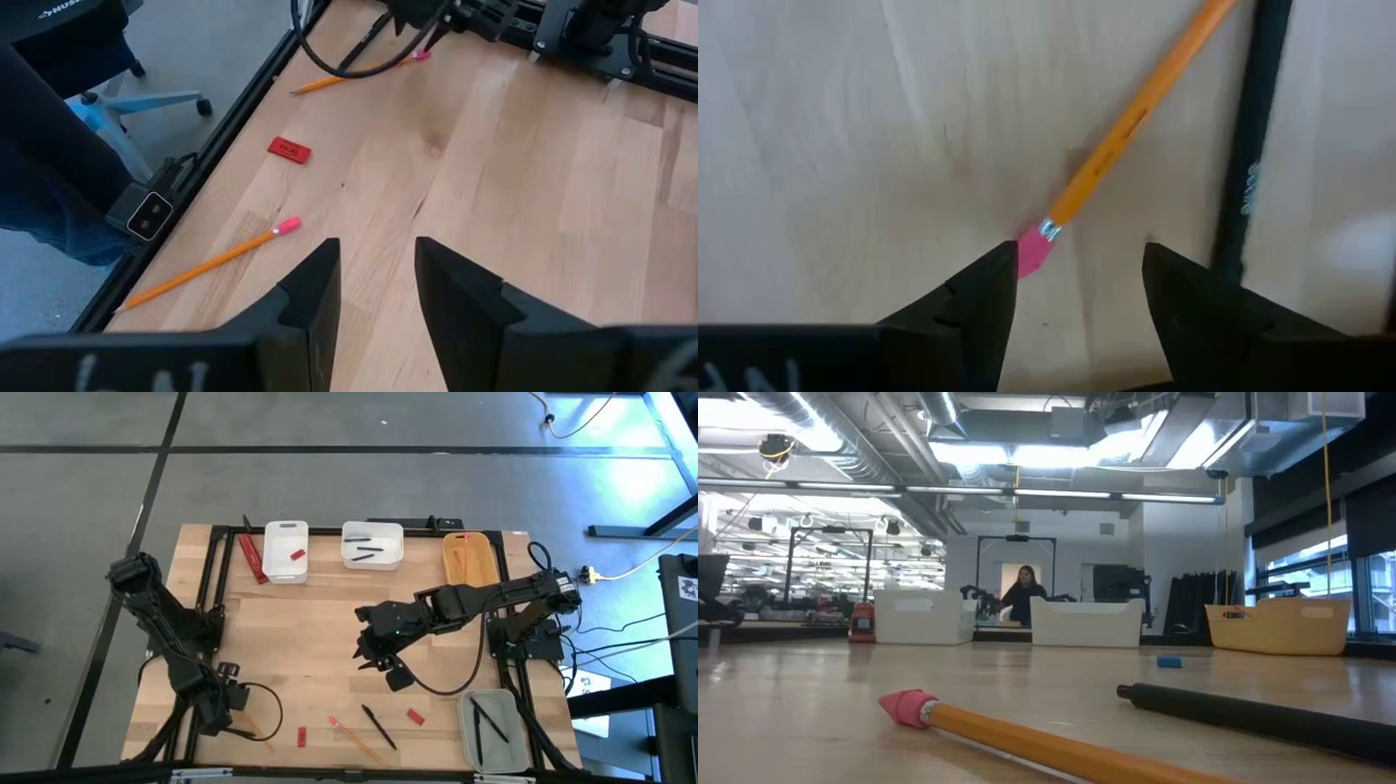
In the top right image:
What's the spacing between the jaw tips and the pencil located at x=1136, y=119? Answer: 4.8cm
